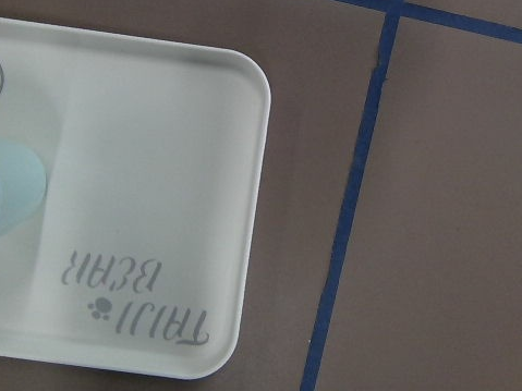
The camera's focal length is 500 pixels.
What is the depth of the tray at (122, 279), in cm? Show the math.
Physical size ≈ 22.6 cm
Opposite edges: (54, 362), (98, 32)
Apparent size = √((98 - 54)² + (362 - 32)²) = 333 px
Depth = focal length · physical size / apparent size = 500 · 22.6 / 333 = 33.9 cm
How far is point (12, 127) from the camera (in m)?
0.344
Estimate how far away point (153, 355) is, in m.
0.346
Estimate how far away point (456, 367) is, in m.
0.356
